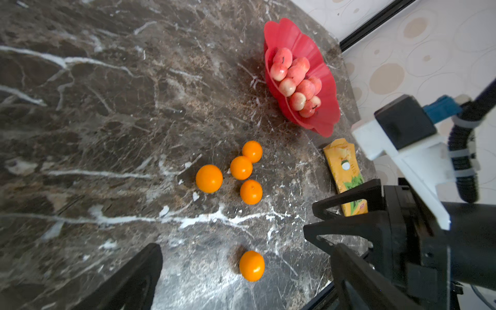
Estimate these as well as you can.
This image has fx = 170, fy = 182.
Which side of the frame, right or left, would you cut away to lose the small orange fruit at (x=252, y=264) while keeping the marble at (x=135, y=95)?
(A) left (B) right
(B)

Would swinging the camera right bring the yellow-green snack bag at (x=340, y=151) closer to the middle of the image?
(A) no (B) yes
(B)

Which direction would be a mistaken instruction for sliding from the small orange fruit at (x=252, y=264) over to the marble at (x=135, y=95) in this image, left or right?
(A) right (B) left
(A)

